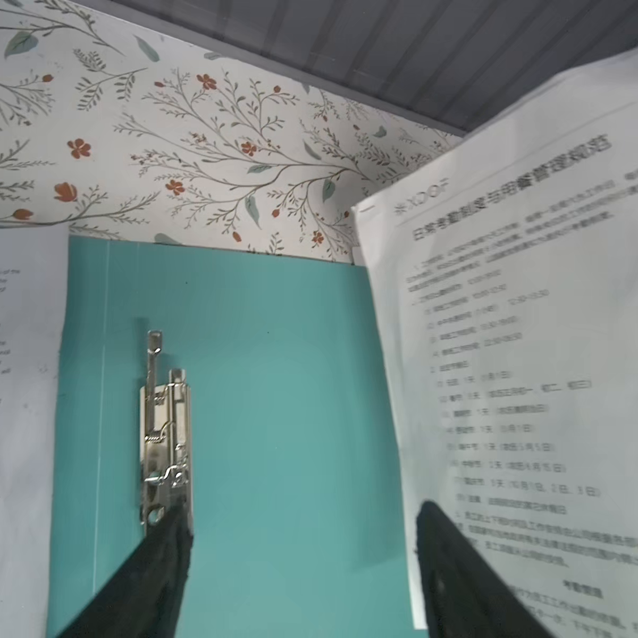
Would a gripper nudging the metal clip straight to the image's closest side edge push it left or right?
left
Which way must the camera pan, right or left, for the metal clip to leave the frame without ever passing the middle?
right
